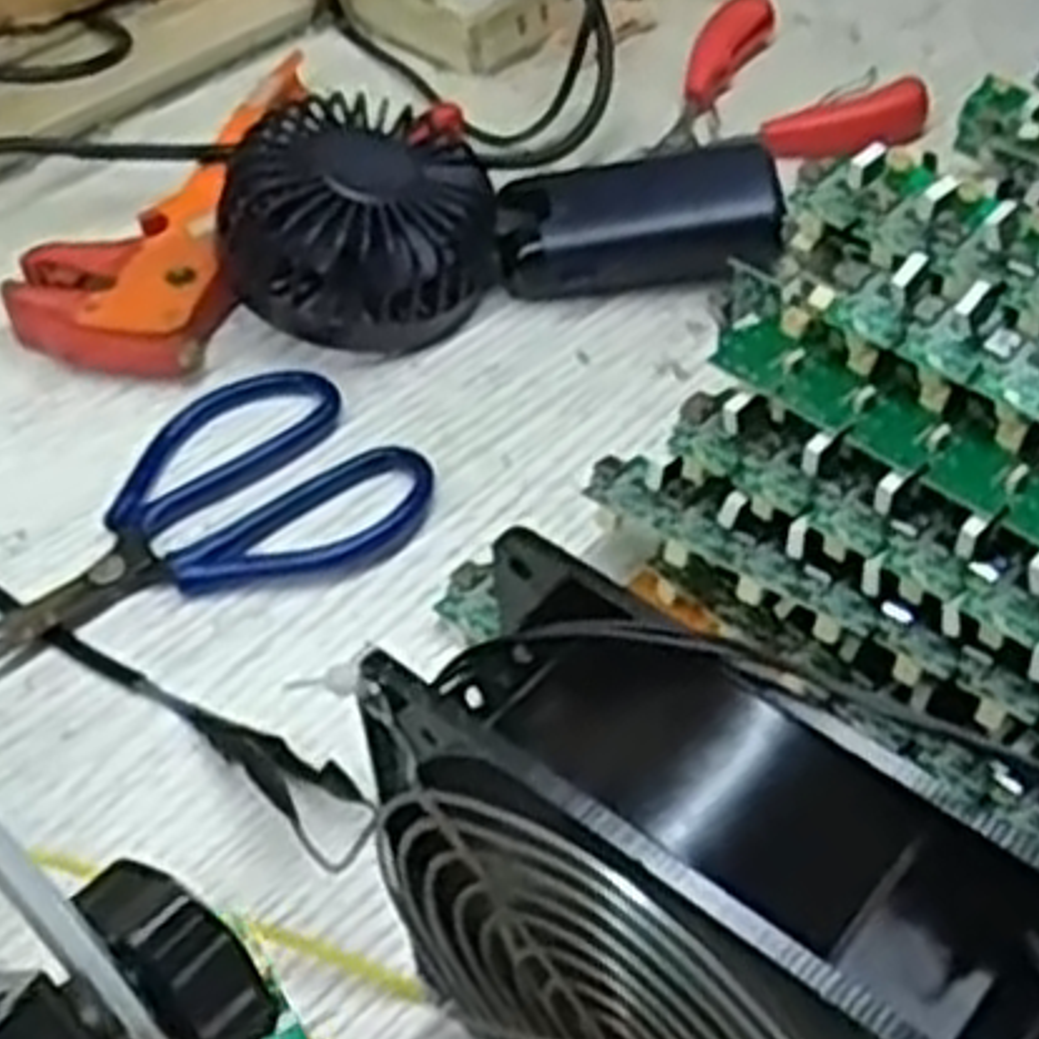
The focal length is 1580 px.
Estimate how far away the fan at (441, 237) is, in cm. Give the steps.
Opposite edges: (220, 198), (778, 255)
True size: about 18.6 cm
Apparent size = sqrt((778 - 220)^2 + (255 - 198)^2) = 561 px
Distance from the camera = focal length * true size / apparent size = 1580 * 18.6 / 561 = 52.4 cm
